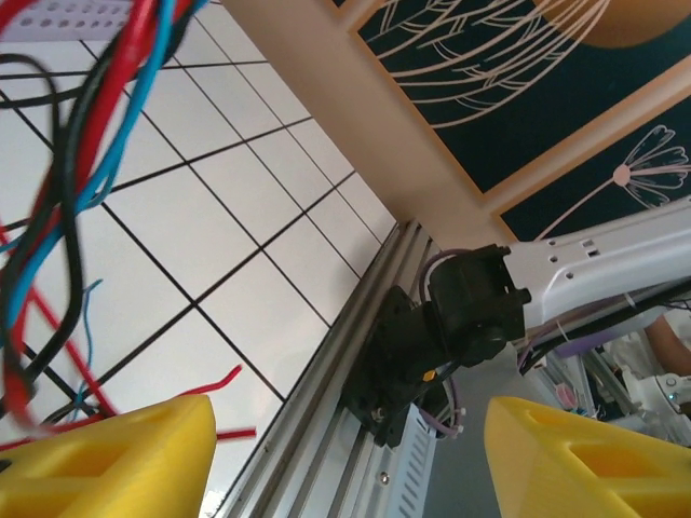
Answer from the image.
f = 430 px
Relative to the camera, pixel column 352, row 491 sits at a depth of 32.3 centimeters.
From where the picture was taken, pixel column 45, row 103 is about 30.1 centimeters away.
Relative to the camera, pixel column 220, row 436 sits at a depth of 26.9 centimeters.
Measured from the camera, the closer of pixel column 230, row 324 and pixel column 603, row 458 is pixel column 603, row 458.
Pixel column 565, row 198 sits 62.9 centimeters from the camera.
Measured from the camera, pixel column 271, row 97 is 56.1 centimeters away.
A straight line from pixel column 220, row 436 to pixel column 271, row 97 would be 43.9 centimeters long.
